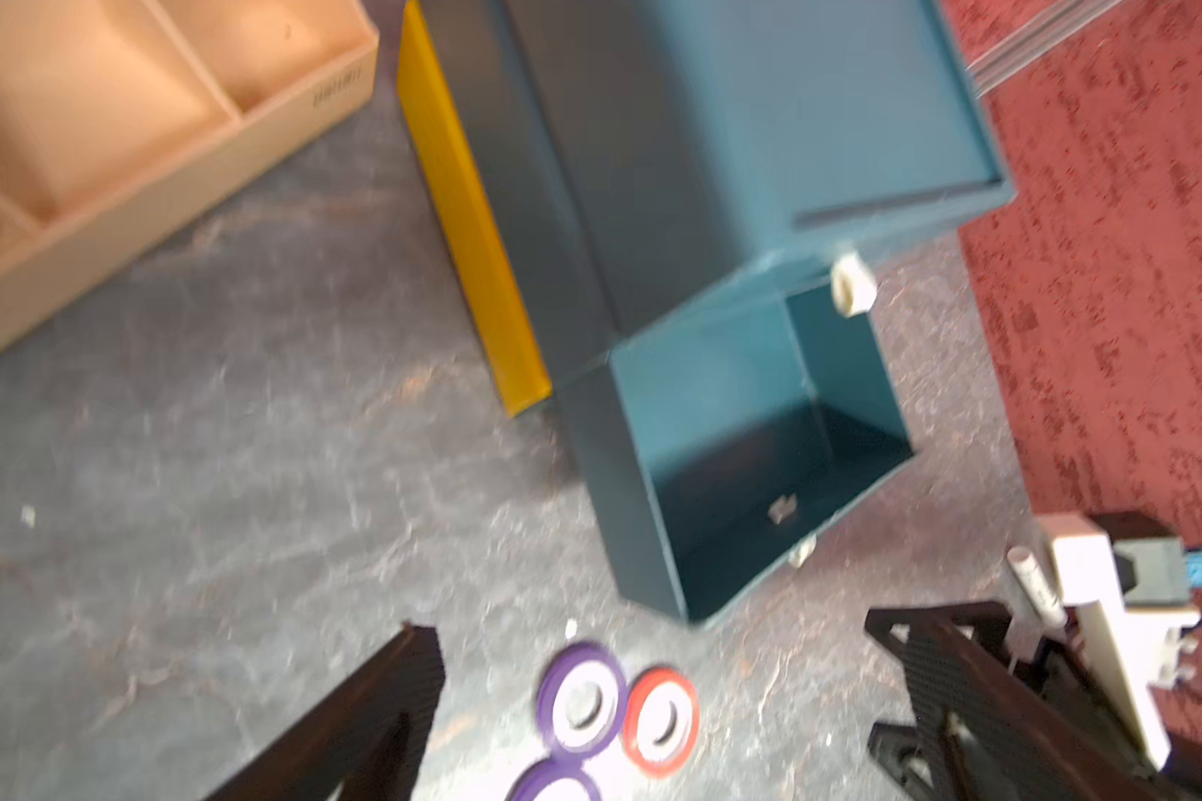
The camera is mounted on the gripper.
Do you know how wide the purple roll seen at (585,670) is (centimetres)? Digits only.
5.3
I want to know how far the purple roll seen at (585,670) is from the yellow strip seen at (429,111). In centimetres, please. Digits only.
30.2
